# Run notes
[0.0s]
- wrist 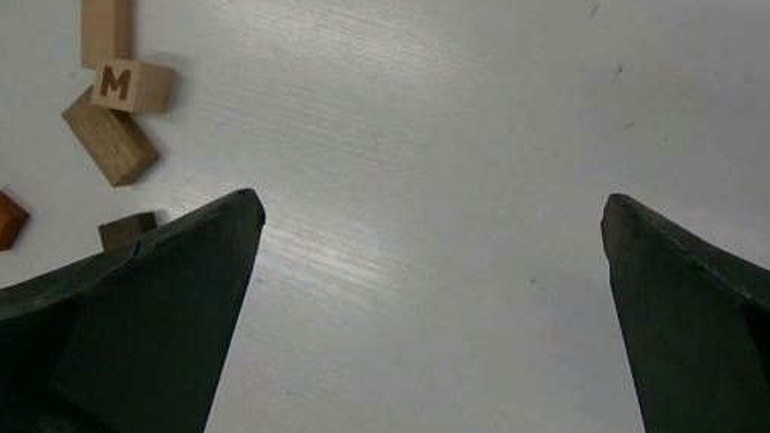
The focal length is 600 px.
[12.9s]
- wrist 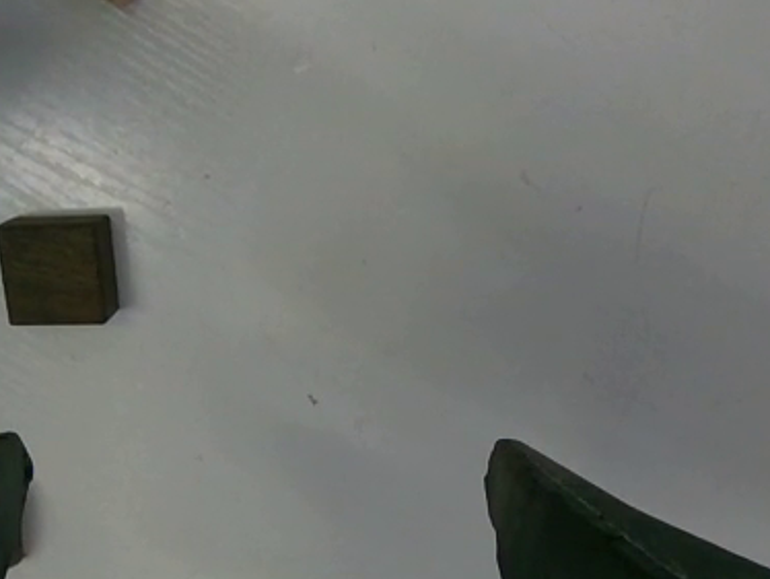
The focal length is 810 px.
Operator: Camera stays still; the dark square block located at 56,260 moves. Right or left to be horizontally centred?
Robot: Right
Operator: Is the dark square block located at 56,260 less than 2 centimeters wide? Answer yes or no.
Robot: No
